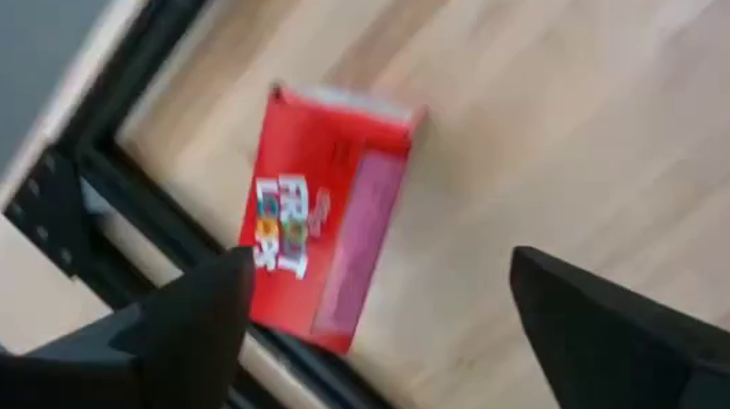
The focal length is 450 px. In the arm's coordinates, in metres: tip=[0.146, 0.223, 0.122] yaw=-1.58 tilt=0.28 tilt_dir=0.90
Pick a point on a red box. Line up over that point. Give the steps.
Red box: at (337, 133)
Where the gripper would land: (424, 180)
Gap right in the picture ≈ -0.016 m
Gap up in the picture ≈ 0.032 m
Picture right, in the arm's axes = (cos(yaw), sin(yaw)) = (cos(-1.58), sin(-1.58)) = (-0.009, -1.000)
Picture up, in the arm's axes = (-sin(yaw), cos(yaw)) = (1.000, -0.009)
Move = gap right × picture right + gap up × picture up = -0.016 × (-0.009, -1.000) + 0.032 × (1.000, -0.009) = (0.032, 0.016) m
New position = tip + move = (0.146, 0.223) + (0.032, 0.016) = (0.178, 0.239) m
Distance to move = √(0.032² + 0.016²) = 0.036 m
Lined up to begin with (within 0.02 m)? 0.036 ≥ 0.02, so no
